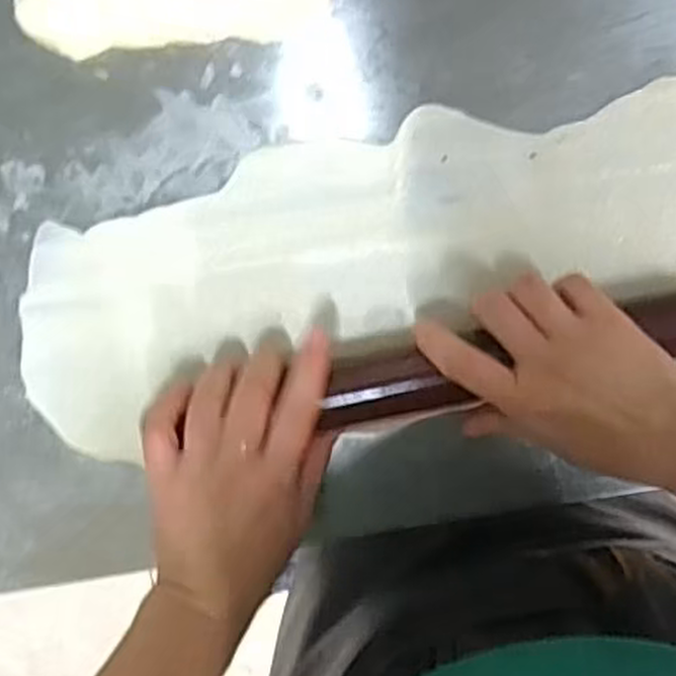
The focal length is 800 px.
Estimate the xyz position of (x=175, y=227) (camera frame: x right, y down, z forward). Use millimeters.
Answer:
(-89, -62, 467)

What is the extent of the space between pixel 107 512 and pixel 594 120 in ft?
1.182

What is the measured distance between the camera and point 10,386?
488mm

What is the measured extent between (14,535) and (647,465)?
366 mm

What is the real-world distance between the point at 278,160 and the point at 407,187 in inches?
2.88

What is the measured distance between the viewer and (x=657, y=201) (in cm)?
44.0

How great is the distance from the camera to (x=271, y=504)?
0.419 metres

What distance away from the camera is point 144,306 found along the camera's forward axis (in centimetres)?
47.4

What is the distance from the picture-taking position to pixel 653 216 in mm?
442

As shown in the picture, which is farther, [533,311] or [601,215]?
[601,215]

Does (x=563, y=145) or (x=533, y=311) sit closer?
(x=533, y=311)

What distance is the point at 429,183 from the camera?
1.473ft

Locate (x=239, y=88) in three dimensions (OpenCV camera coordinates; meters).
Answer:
(-0.052, -0.137, 0.453)

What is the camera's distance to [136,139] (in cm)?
46.3

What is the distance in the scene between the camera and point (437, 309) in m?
0.454

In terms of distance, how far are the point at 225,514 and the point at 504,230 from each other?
8.55 inches

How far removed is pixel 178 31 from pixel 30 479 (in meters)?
0.267

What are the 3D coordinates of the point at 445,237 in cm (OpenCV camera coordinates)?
(6.2, -5.7, 45.3)

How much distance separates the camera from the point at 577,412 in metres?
0.384

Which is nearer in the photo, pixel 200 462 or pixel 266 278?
pixel 200 462

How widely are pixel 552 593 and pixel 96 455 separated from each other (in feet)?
0.890
